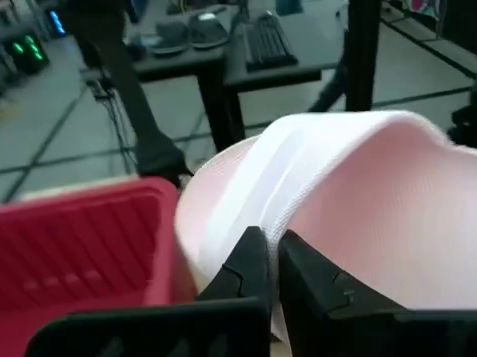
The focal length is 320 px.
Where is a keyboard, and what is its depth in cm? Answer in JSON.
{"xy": [267, 46], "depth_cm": 113.2}
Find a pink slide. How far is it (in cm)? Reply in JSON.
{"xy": [409, 231], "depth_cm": 16.0}
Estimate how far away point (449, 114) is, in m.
2.620
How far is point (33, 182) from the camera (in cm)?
241.2
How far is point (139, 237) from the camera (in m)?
0.463
